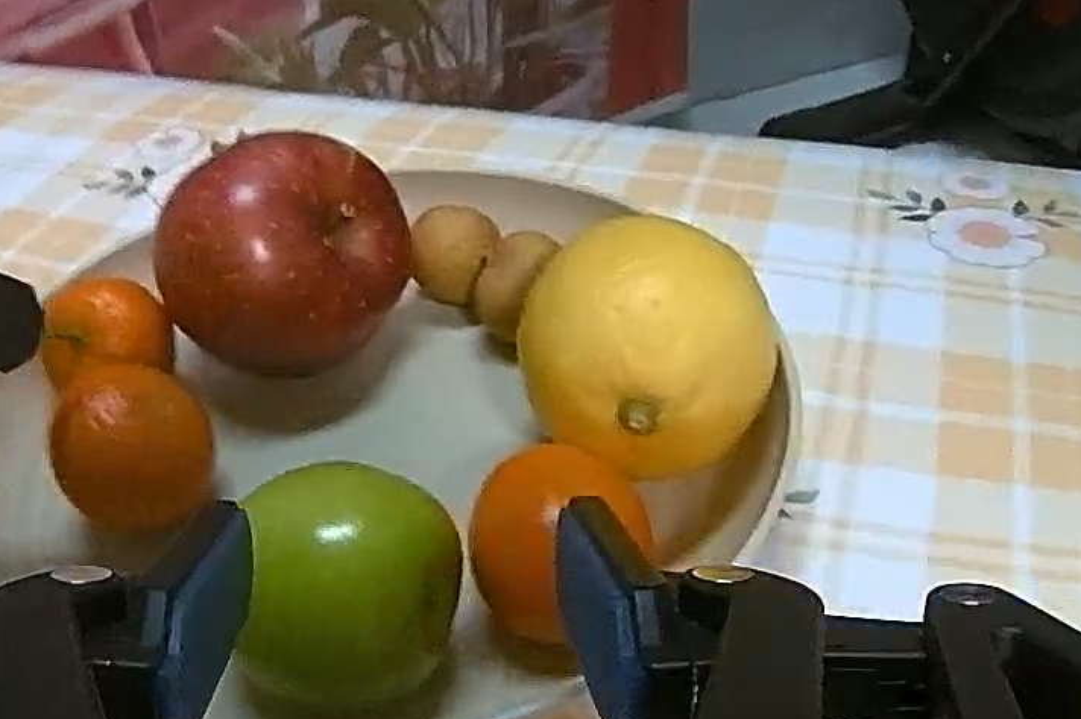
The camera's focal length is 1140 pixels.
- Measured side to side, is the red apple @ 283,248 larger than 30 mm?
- Yes.
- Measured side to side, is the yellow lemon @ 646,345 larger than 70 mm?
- No.
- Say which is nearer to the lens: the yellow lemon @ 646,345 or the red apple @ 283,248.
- The yellow lemon.
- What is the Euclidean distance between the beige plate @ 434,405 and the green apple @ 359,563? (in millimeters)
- Around 95 mm.
